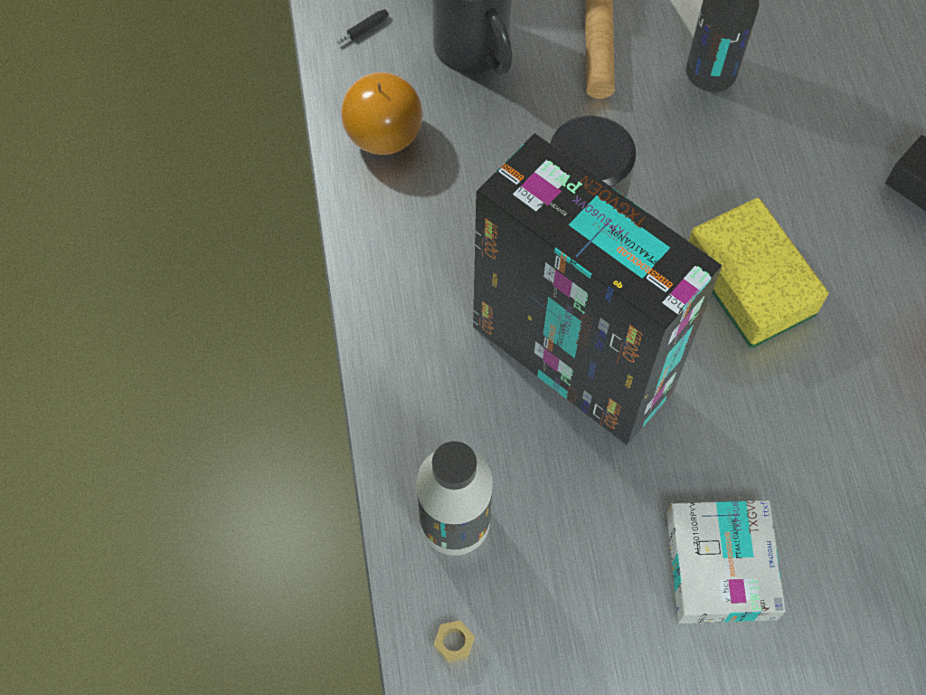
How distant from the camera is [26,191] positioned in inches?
85.91

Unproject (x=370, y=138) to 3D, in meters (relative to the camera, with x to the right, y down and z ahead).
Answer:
(-0.077, -0.174, 1.079)

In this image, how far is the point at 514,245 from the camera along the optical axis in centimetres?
88.3

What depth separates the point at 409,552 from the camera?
0.972m

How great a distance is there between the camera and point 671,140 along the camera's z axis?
1128 mm

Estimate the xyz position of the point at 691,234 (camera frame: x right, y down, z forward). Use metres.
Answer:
(0.185, -0.091, 1.051)

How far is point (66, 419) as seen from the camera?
200.8 cm

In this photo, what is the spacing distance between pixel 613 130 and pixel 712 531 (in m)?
0.310

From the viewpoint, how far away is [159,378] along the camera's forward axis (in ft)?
6.684

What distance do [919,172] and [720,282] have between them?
20.0 centimetres

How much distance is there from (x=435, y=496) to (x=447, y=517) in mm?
18

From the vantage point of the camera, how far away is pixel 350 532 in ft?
6.340

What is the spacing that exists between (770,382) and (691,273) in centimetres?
23.0

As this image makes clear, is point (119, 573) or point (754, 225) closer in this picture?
point (754, 225)

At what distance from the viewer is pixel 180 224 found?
7.072ft

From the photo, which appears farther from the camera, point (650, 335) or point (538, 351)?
point (538, 351)

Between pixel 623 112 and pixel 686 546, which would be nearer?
pixel 686 546
